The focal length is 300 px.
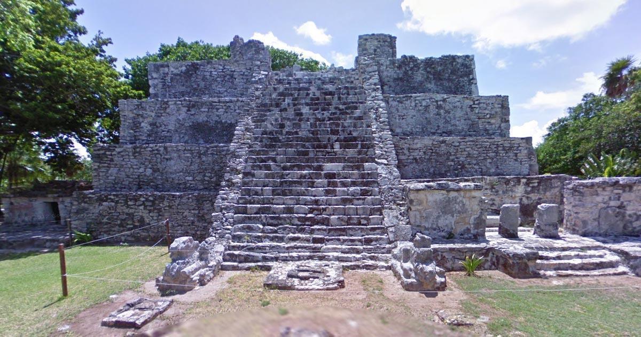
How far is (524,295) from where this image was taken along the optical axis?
14.3 feet

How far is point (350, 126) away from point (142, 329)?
21.1 feet

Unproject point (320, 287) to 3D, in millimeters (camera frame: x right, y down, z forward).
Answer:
(4, 1822, 4551)

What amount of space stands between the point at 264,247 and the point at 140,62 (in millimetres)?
18294

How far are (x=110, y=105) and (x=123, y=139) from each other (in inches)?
126

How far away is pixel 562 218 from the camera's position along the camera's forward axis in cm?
819

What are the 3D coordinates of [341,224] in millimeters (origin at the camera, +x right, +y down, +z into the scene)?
(427, 1171, 6168)

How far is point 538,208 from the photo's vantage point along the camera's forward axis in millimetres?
6449

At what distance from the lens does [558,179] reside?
8508mm

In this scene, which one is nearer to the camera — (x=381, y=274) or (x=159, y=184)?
(x=381, y=274)

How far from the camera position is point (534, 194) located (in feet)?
28.0

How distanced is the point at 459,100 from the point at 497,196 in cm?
377

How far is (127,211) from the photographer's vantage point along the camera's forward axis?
29.2ft

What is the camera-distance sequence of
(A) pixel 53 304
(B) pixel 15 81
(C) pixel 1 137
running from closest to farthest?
(A) pixel 53 304 < (B) pixel 15 81 < (C) pixel 1 137

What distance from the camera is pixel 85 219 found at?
8969 mm

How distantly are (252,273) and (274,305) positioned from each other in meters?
1.46

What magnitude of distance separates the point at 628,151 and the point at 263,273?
48.5 feet

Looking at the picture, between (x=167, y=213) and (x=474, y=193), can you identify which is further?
(x=167, y=213)

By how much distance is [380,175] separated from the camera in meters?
6.86

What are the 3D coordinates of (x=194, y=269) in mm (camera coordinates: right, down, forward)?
(-2071, 1657, 4887)

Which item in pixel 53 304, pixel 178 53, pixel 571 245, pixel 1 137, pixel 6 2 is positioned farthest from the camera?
pixel 178 53

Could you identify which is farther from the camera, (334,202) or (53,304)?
(334,202)

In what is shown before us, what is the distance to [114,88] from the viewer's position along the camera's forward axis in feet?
42.1
